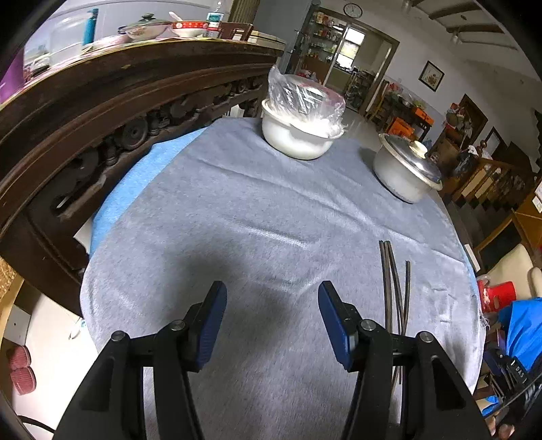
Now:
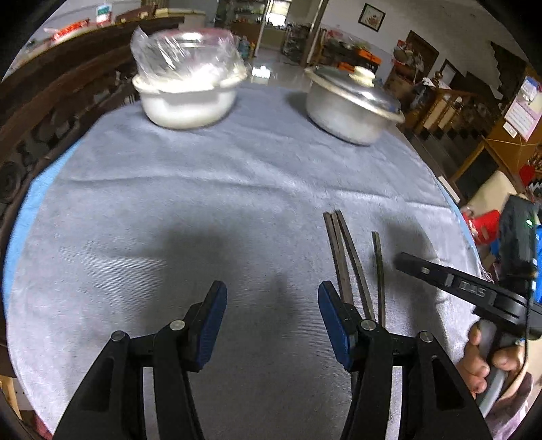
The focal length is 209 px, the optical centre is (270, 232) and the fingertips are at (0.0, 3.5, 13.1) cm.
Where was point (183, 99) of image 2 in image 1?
[304, 136]
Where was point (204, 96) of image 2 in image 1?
[318, 140]
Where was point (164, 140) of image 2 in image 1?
[278, 160]
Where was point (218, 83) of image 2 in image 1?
[330, 135]
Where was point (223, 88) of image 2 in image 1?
[330, 138]
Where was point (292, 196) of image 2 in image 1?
[362, 225]
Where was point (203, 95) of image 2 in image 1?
[317, 139]
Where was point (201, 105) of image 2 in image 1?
[313, 145]
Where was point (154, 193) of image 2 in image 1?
[277, 195]
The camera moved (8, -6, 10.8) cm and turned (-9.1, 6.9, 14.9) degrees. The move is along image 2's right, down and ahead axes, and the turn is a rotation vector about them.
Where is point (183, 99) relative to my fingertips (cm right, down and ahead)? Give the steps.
In image 1: (304, 136)
Lens distortion: too large to triangulate
Depth by eye ≈ 21.3 cm
Right of the camera ≈ -11.3 cm
Down from the camera ≈ -17.4 cm
From the fingertips = (right, down, depth) - fingertips = (-11.3, -17.4, 21.3) - (0.0, 3.5, 13.1) = (-11.3, -20.9, 8.2) cm
Would the fingertips close on that exact spot? no
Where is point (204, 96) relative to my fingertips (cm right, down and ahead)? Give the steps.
In image 1: (318, 140)
Lens distortion: too large to triangulate
Depth by eye ≈ 22.2 cm
Right of the camera ≈ -8.7 cm
Down from the camera ≈ -17.9 cm
From the fingertips = (right, down, depth) - fingertips = (-8.7, -17.9, 22.2) - (0.0, 3.5, 13.1) = (-8.7, -21.4, 9.1) cm
Would the fingertips close on that exact spot? no
